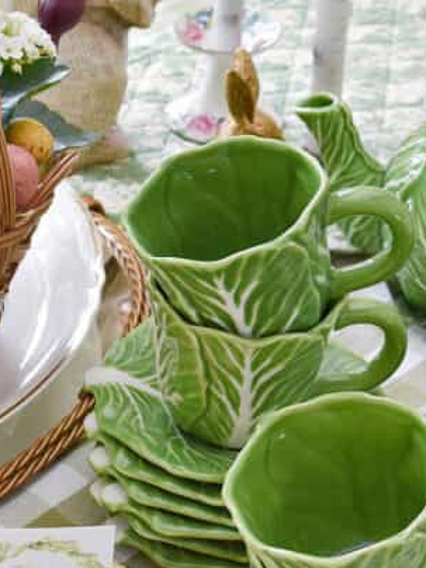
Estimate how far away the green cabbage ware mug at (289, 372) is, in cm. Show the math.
Endpoints: (154, 343), (405, 356)
Actual span ≈ 11.9 cm
Span in the image = √((405 - 154)² + (356 - 343)²) = 251 px
Focal length ≈ 1560 px
Distance from the camera = focal length · actual span / span in the image = 1560 · 11.9 / 251 = 74.0 cm
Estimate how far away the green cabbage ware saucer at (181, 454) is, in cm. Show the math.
Endpoints: (118, 341), (362, 373)
Actual span ≈ 11.9 cm
Span in the image = √((362 - 118)² + (373 - 341)²) = 246 px
Distance from the camera = focal length · actual span / span in the image = 1560 · 11.9 / 246 = 75.5 cm
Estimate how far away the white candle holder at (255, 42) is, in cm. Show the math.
Endpoints: (208, 8), (208, 139)
Actual span ≈ 9.6 cm
Span in the image = 139 - 8 = 131 px
Distance from the camera = focal length · actual span / span in the image = 1560 · 9.6 / 131 = 114.3 cm
